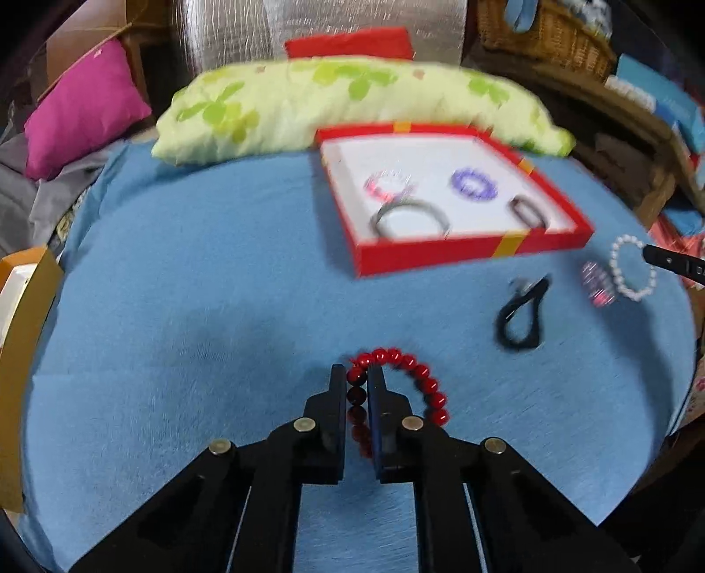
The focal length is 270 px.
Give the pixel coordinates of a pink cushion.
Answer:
(83, 110)

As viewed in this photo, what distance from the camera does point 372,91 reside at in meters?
0.293

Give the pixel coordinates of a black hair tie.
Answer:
(522, 315)

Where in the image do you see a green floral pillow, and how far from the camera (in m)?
[335, 102], 0.296 m

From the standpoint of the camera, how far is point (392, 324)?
168 millimetres

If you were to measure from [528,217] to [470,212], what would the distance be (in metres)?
0.075

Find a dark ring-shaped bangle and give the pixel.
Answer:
[527,211]

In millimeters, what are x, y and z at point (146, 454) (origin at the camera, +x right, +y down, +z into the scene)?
(-130, 96, 114)

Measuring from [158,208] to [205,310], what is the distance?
224 millimetres

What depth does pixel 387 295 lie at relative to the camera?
182mm

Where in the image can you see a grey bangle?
[412,216]

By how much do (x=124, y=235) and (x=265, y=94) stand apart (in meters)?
0.266

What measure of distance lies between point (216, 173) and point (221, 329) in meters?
0.272

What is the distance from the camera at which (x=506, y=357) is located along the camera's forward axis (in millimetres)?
151

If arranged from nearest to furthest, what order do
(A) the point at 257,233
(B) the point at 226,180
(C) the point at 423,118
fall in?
(A) the point at 257,233 < (B) the point at 226,180 < (C) the point at 423,118

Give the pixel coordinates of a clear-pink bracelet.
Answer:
(387,182)

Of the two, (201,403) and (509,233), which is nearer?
(201,403)

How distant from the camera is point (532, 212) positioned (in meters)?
0.240

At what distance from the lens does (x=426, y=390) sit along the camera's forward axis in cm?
13.9

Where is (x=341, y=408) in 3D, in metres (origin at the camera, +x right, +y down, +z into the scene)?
(-0.004, 0.035, 0.086)

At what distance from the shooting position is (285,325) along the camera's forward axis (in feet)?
0.553

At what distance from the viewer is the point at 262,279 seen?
0.193 meters

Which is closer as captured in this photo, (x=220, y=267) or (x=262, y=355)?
(x=262, y=355)
